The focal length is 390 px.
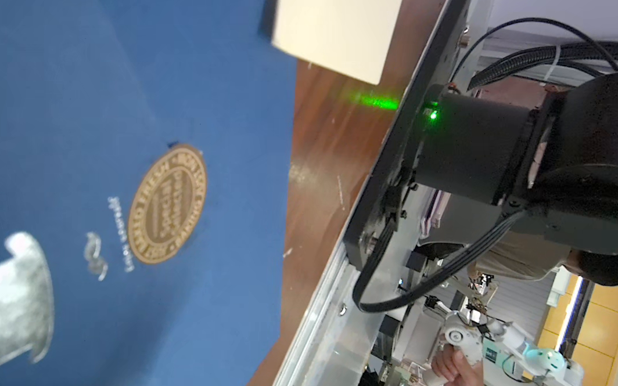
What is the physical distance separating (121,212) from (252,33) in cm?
4.6

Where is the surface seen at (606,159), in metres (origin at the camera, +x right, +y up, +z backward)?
(0.153, 0.017, -0.257)

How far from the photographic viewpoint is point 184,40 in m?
0.066

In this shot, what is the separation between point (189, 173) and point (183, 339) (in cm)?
5.3

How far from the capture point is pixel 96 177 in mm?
59

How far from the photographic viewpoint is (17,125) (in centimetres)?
4.3

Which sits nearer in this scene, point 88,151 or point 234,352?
point 88,151

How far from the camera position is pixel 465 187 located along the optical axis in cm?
31.0

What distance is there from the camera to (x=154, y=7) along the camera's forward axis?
5.7 cm

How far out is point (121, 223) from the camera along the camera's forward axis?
0.070 metres

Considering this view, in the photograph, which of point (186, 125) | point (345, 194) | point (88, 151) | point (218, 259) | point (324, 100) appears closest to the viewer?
point (88, 151)

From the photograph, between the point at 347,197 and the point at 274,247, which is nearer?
the point at 274,247

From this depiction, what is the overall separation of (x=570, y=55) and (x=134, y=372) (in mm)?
621

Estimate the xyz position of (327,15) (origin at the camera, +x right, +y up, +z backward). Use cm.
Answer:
(0.4, 4.7, -11.8)

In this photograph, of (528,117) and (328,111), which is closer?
(328,111)

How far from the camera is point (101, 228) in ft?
0.216

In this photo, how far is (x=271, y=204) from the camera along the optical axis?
0.136 metres

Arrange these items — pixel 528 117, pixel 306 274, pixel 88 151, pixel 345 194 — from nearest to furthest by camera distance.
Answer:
pixel 88 151 < pixel 306 274 < pixel 345 194 < pixel 528 117

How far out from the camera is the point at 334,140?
0.178m

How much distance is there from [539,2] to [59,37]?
0.607m

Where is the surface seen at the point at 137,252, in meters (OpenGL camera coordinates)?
(-0.036, -0.012, -0.078)

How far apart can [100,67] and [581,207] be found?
27.2 centimetres

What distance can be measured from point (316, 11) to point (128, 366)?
0.099m
